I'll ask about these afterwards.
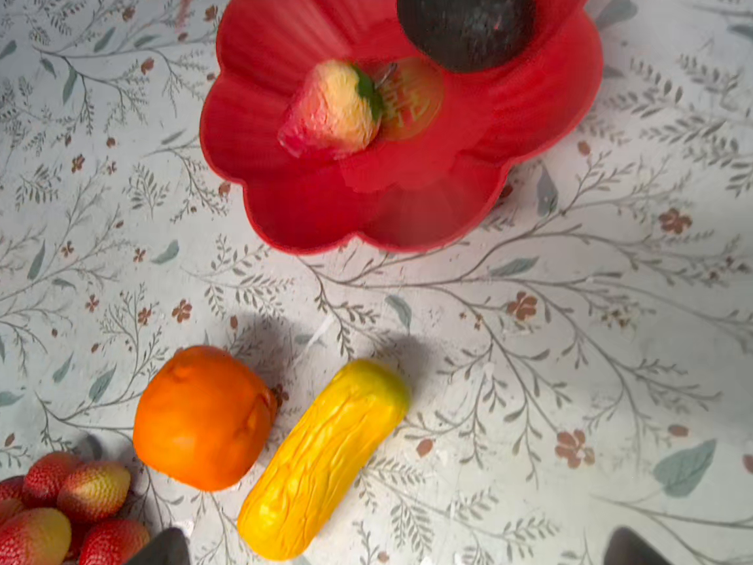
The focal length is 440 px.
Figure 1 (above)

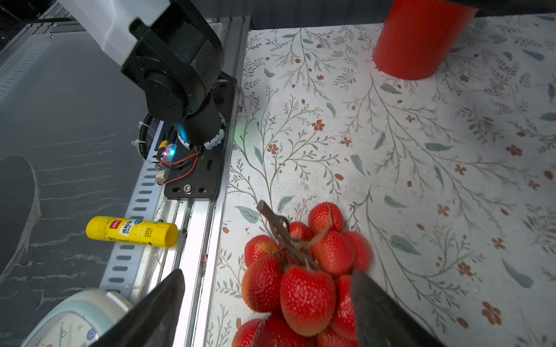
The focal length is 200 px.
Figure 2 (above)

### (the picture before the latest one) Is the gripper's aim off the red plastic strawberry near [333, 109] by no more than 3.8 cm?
no

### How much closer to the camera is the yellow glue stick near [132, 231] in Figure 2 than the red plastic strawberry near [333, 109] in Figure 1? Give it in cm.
5.1

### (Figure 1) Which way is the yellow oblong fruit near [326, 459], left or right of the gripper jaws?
left

